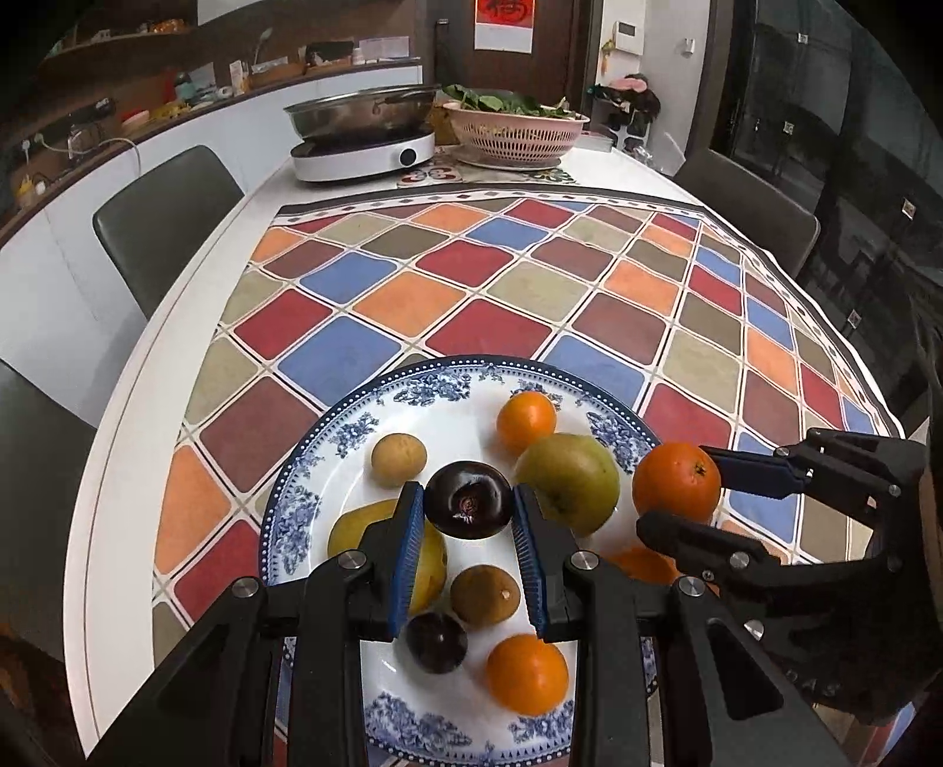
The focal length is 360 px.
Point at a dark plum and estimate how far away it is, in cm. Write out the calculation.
Position in the image: (470, 499)
Endpoints: (424, 500), (512, 500)
Size in the image = 512 − 424 = 88 px
Actual size ≈ 2.8 cm
Depth = focal length × actual size / size in the image = 360 × 2.8 / 88 = 11.5 cm
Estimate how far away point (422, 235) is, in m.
0.347
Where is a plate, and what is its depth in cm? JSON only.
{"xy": [437, 709], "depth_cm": 10.9}
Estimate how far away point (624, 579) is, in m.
0.070
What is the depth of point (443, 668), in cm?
11.4
